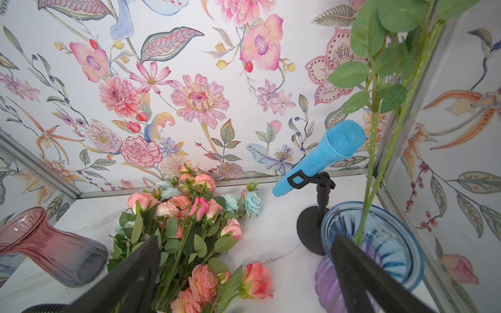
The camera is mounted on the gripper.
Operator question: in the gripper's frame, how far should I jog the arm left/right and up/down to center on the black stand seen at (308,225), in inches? 6.2in right, 10.5in down
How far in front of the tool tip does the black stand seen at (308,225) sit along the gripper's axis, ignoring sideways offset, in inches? 10.0in
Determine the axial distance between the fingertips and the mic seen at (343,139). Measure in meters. 0.161m
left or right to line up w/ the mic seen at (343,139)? right
